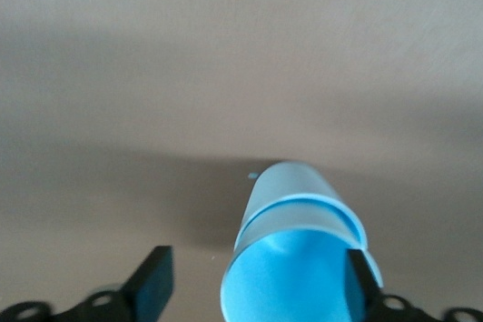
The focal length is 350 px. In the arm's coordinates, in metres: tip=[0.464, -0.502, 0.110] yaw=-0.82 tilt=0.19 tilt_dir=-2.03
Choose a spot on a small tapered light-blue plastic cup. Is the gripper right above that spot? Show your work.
Small tapered light-blue plastic cup: pixel (290, 276)
Where the gripper would land: (257, 188)
Gap right in the image ≈ 0.019 m
Gap up in the image ≈ -0.038 m
Image right, in the arm's axes = (cos(yaw), sin(yaw)) = (cos(-0.82), sin(-0.82)) = (0.682, -0.731)
Image up, in the arm's axes = (-sin(yaw), cos(yaw)) = (0.731, 0.682)
Move = gap right * image right + gap up * image up = 0.019 * (0.682, -0.731) + (-0.038) * (0.731, 0.682) = (-0.015, -0.040) m
Goal = tip + move = (0.464, -0.502) + (-0.015, -0.040) = (0.449, -0.542) m
Length of the move = sqrt((-0.015)^2 + (-0.040)^2) = 0.043 m
Lined up (within 0.02 m)? 0.043 >= 0.02, so no
